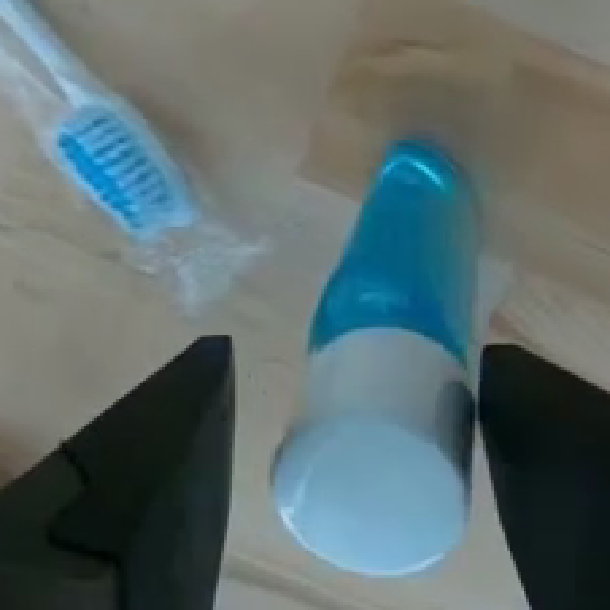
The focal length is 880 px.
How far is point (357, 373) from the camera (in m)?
0.096
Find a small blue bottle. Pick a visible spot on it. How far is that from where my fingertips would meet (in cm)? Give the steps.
Where the fingertips would meet: at (361, 376), depth ≈ 11.0 cm
Small blue bottle: at (381, 363), depth ≈ 9.7 cm
Forward = object depth - fingertip depth = 9.7 - 11.0 = -1.3 cm
Right of the fingertips ≈ 0.1 cm
Down from the fingertips ≈ -0.4 cm
Distance = √(forward² + right² + down²) = √((-1.3)² + 0.1² + (-0.4)²) = 1.4 cm
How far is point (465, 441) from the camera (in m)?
0.094
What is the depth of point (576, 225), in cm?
17.3
